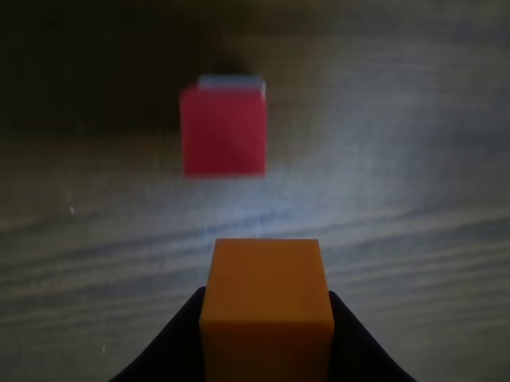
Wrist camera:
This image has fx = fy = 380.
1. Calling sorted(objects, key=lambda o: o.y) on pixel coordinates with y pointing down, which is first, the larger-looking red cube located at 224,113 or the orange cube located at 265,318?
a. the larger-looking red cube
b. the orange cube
a
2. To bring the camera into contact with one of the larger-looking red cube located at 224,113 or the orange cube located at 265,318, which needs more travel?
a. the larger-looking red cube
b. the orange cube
a
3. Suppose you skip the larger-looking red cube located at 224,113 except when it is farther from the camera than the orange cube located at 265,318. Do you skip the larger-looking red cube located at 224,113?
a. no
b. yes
a
